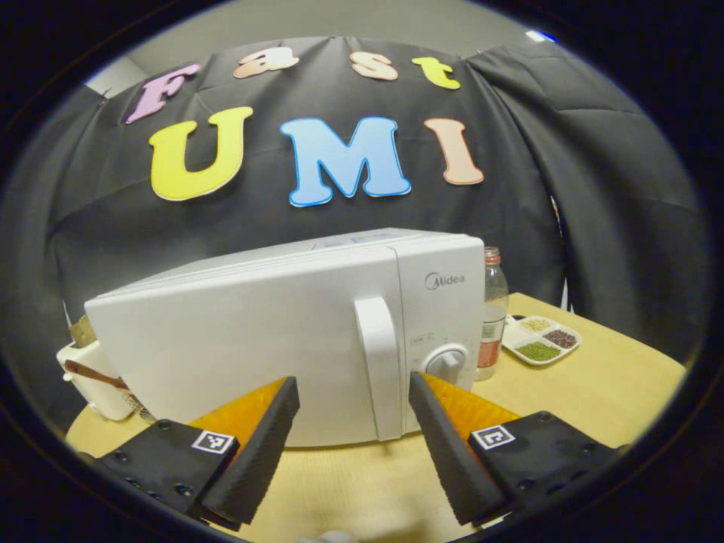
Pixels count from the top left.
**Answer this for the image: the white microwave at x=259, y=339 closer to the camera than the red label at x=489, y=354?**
yep

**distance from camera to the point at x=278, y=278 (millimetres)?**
Somewhere near 160 millimeters.

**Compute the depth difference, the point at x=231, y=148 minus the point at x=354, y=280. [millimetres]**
By about 369 millimeters.

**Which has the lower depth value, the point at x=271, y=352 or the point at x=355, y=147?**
The point at x=271, y=352 is nearer.

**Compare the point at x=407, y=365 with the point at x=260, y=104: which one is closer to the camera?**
It looks like the point at x=407, y=365 is nearer.

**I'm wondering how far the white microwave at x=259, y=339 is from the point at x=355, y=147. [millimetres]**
They're about 686 millimeters apart.

